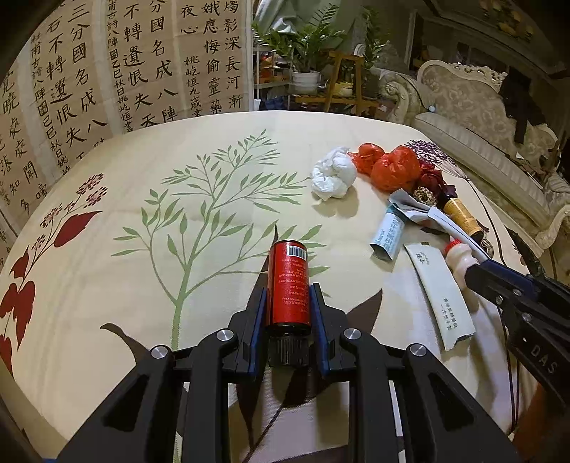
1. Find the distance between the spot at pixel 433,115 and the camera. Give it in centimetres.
113.3 cm
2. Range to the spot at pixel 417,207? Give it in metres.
0.173 m
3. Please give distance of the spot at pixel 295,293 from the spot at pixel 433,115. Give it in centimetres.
173.2 cm
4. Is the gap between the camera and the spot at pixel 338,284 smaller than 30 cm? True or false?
true
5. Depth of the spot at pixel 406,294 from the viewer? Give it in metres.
0.133 m
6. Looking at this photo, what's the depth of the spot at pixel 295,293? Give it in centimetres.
10.7 cm
